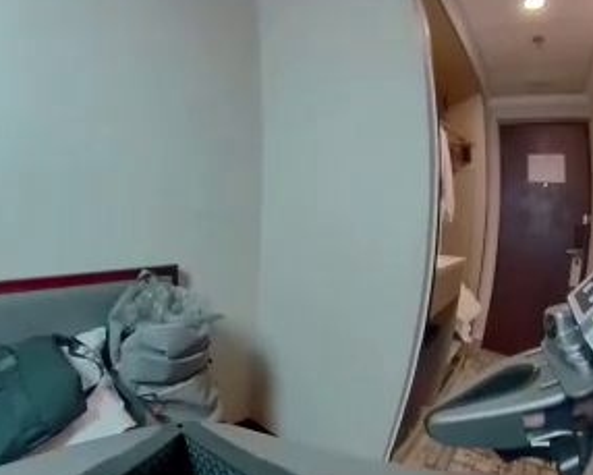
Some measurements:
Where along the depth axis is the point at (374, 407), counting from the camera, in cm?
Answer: 107.0
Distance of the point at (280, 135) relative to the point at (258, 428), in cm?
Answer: 132.4
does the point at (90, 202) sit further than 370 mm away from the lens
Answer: Yes
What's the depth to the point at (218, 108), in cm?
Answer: 111.2
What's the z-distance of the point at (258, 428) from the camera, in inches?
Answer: 53.7
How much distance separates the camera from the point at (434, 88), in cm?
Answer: 100.6
